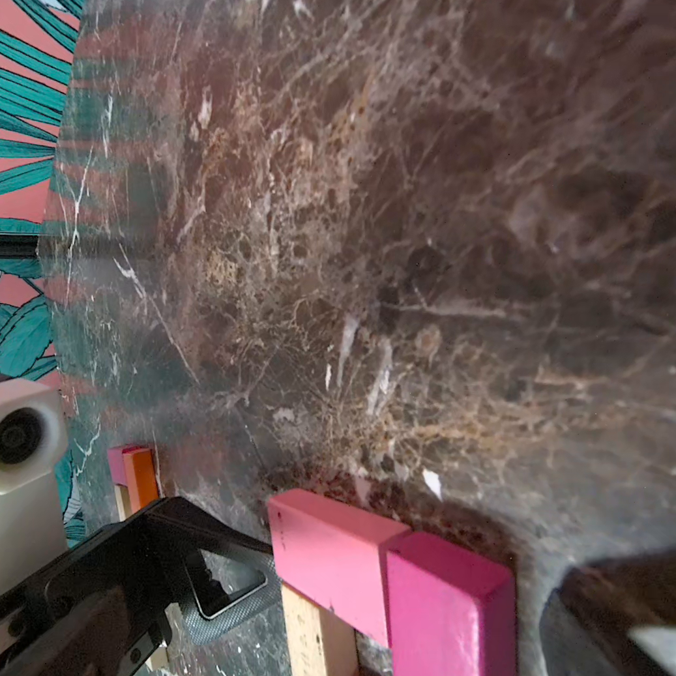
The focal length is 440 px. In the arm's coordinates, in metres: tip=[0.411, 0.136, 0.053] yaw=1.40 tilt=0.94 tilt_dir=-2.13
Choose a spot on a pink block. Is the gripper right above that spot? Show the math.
Pink block: at (454, 617)
Where the gripper would land: (410, 569)
Gap right in the picture ≈ 0.014 m
Gap up in the picture ≈ -0.005 m
Picture right, in the arm's axes = (cos(yaw), sin(yaw)) = (cos(1.40), sin(1.40)) = (0.170, 0.985)
Picture up, in the arm's axes = (-sin(yaw), cos(yaw)) = (-0.985, 0.170)
Move = gap right × picture right + gap up × picture up = 0.014 × (0.170, 0.985) + (-0.005) × (-0.985, 0.170) = (0.007, 0.013) m
Goal = tip + move = (0.411, 0.136) + (0.007, 0.013) = (0.418, 0.149) m
Length of the move = √(0.007² + 0.013²) = 0.015 m
Lined up (within 0.02 m)? 0.015 < 0.02, so yes
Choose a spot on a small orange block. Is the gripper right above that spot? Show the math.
Small orange block: at (133, 470)
Where the gripper would land: (410, 569)
Gap right in the picture ≈ -0.273 m
Gap up in the picture ≈ -0.061 m, ignoring height (the point only appears above the landing spot because of the viewpoint)
Picture right, in the arm's axes = (cos(yaw), sin(yaw)) = (cos(1.40), sin(1.40)) = (0.170, 0.985)
Picture up, in the arm's axes = (-sin(yaw), cos(yaw)) = (-0.985, 0.170)
Move = gap right × picture right + gap up × picture up = -0.273 × (0.170, 0.985) + (-0.061) × (-0.985, 0.170) = (0.014, -0.279) m
Goal = tip + move = (0.411, 0.136) + (0.014, -0.279) = (0.425, -0.143) m
Length of the move = √(0.014² + (-0.279)²) = 0.279 m
Lined up (within 0.02 m)? 0.279 ≥ 0.02, so no
